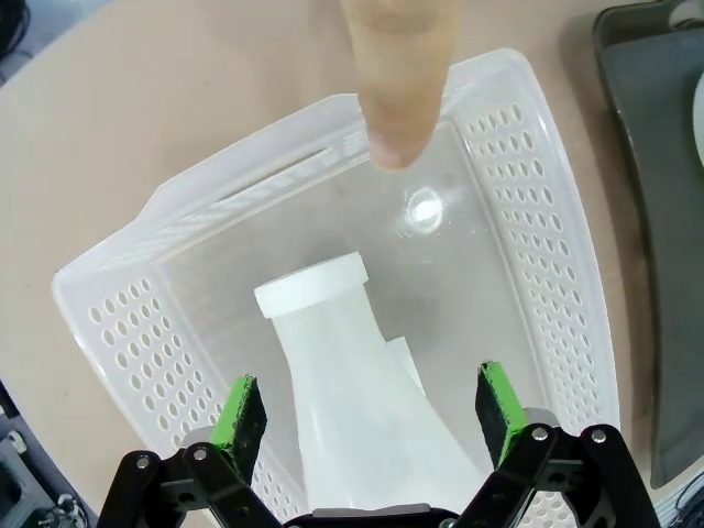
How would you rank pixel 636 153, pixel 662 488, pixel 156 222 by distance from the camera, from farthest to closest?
pixel 662 488 → pixel 636 153 → pixel 156 222

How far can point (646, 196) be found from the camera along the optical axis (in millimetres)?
198

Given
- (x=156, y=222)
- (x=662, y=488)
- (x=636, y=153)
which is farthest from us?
(x=662, y=488)

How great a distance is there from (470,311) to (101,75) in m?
0.260

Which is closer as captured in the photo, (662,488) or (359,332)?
(359,332)

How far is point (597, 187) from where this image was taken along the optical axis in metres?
0.207

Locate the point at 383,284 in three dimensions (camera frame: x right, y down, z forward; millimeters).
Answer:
(17, 8, 215)

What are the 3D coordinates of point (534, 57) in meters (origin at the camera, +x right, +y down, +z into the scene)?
(0.105, -0.121, 0.189)

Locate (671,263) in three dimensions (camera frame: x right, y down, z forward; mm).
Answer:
(226, -4, 217)

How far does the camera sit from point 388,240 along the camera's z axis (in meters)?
0.210

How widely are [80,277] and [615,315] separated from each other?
0.306 m

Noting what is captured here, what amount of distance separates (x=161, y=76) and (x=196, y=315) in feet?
0.453

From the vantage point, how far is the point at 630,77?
18.7 cm

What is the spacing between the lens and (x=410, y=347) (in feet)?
0.736

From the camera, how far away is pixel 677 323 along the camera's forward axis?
0.229m

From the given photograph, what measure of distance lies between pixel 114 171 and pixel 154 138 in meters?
0.032

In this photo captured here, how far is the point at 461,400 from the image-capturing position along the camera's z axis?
0.771 feet

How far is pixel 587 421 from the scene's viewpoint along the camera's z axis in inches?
7.43

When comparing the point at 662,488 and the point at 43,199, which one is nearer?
the point at 43,199

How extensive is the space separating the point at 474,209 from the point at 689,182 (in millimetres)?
175

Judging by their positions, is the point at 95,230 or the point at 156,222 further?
the point at 95,230

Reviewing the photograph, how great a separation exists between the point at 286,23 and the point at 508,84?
0.124 meters

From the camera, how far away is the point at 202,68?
0.188 meters
